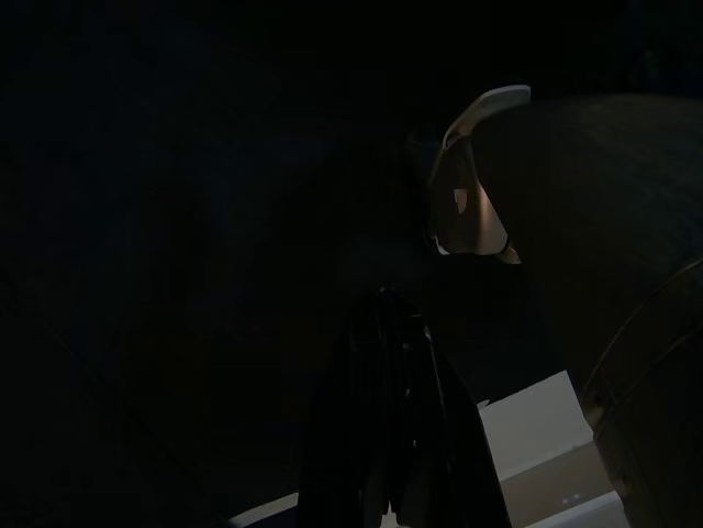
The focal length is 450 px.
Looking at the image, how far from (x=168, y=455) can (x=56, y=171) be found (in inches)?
14.89

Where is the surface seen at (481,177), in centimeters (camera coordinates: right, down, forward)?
(5.5, -3.7, 19.5)

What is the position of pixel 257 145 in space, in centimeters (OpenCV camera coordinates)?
(-11.3, -13.4, 51.0)

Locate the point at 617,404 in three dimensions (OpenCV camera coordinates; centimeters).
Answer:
(6.2, 3.4, 10.6)

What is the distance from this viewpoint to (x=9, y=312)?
1.747 ft

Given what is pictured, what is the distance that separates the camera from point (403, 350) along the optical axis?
0.08 metres

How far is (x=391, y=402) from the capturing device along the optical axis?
0.251ft

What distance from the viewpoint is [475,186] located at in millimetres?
255

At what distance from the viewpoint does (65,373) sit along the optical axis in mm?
551

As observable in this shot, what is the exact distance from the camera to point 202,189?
515 millimetres

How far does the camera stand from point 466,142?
255 mm

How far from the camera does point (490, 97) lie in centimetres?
24.6

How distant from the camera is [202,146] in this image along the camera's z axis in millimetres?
509

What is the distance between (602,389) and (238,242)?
463 millimetres
